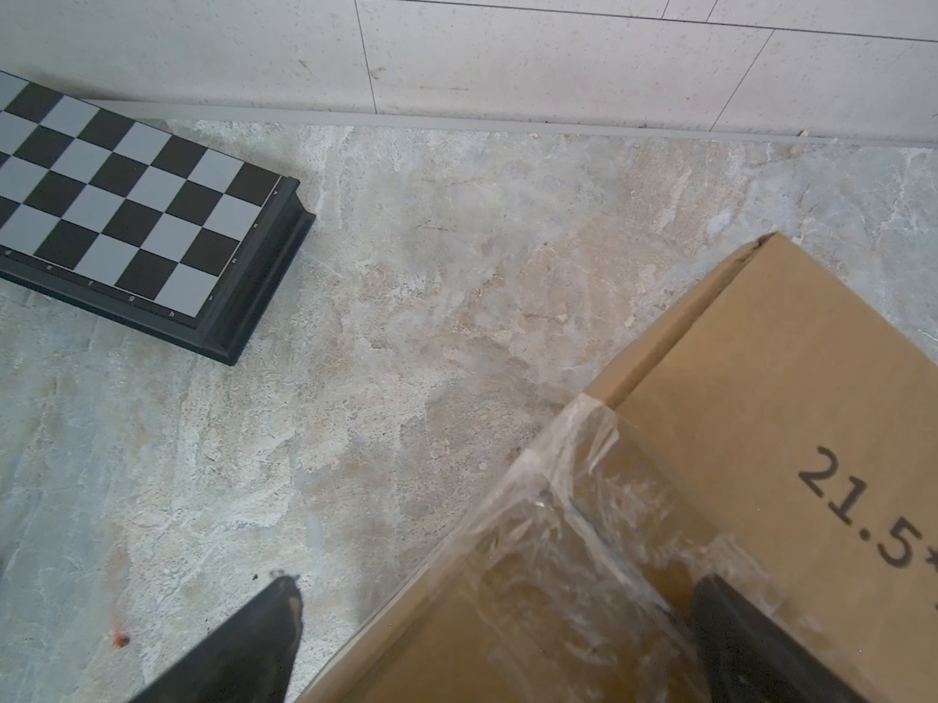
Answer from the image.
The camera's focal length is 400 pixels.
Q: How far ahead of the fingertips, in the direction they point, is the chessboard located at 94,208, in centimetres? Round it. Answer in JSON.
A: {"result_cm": 22}
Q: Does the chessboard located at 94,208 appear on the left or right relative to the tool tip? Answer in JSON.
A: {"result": "left"}
